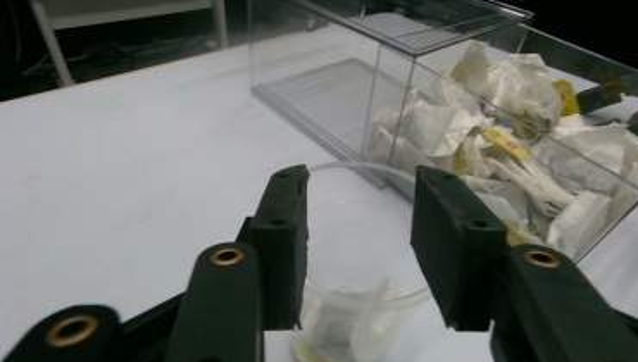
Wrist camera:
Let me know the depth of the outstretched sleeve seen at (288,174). The camera can't see the outstretched sleeve from here.
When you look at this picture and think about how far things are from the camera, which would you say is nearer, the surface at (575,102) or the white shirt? There isn't a white shirt in this view.
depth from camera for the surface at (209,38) It's about 211.4 centimeters away.
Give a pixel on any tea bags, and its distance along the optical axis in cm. (509,142), 24.0 centimeters
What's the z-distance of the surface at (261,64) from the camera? Roughly 35.5 centimeters from the viewpoint.
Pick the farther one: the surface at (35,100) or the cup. I'd go with the surface at (35,100).
